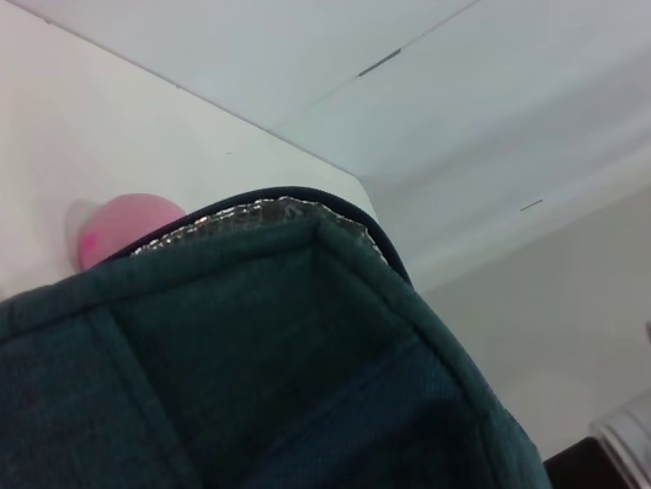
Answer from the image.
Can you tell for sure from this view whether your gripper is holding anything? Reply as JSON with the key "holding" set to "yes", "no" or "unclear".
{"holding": "unclear"}

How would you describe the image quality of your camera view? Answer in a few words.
Soft and slightly blurry.

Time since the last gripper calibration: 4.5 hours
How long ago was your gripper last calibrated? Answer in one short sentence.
It was last calibrated 4.5 hours ago.

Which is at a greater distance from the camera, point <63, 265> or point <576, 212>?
point <576, 212>

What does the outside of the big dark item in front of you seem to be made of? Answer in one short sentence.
It seems to be made of woven fabric.

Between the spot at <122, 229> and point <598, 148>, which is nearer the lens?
the spot at <122, 229>

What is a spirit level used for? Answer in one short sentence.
A spirit level is used to check whether a surface is level or upright.

